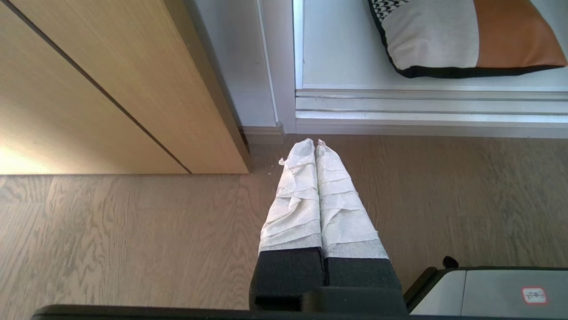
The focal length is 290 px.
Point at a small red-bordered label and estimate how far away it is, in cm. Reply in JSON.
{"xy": [534, 295], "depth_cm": 42.1}
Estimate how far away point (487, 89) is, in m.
0.757
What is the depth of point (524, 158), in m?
0.762
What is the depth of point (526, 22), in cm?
67.5
